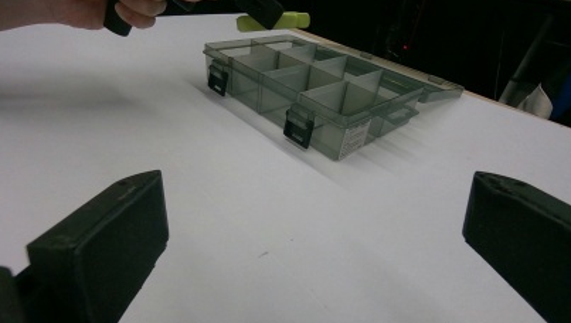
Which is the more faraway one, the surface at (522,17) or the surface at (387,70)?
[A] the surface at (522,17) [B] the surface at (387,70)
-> A
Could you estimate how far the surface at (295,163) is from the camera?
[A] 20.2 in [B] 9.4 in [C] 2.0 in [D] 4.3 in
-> B
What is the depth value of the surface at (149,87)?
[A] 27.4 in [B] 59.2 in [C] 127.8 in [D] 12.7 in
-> D
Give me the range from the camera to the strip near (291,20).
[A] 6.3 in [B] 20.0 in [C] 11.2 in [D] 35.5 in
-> C
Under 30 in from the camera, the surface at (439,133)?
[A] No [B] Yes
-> B
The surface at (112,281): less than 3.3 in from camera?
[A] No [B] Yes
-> B
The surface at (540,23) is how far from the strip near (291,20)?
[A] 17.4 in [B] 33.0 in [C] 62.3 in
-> C
